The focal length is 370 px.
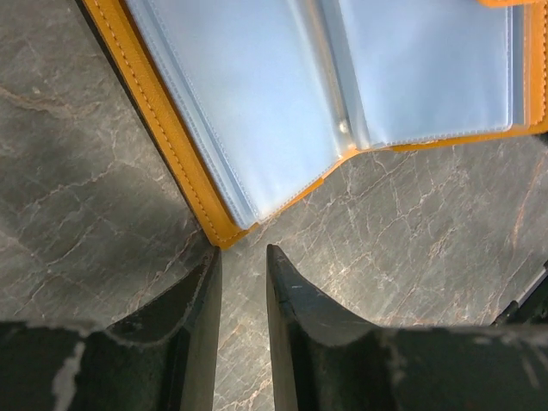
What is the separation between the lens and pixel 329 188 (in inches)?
7.07

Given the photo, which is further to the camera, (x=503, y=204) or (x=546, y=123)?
(x=503, y=204)

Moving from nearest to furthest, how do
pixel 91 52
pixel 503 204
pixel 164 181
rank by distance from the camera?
pixel 91 52, pixel 164 181, pixel 503 204

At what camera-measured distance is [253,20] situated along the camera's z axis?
0.132 m

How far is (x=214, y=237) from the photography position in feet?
0.476

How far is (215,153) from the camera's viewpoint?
0.134 metres

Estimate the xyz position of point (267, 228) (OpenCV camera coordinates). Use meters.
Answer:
(-0.003, 0.010, 0.164)

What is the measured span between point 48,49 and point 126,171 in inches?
1.65

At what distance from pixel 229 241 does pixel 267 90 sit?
0.060 meters

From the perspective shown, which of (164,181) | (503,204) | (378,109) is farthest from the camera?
(503,204)

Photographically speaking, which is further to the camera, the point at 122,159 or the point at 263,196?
the point at 263,196

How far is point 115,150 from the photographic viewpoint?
0.392 ft

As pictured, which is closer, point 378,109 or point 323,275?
point 378,109

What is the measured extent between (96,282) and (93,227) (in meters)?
0.020

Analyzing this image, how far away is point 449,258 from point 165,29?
0.229m

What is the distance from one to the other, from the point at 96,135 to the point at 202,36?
0.048m

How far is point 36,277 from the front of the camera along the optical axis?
0.374ft

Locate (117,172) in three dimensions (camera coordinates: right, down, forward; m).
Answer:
(-0.053, -0.011, 0.121)

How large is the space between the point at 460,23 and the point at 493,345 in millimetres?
140

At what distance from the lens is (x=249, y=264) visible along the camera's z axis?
0.162 m

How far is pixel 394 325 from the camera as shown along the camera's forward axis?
0.239 metres

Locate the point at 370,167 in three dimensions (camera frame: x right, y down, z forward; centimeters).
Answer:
(4.9, -1.9, 19.3)

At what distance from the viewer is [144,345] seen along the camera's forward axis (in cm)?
5.0
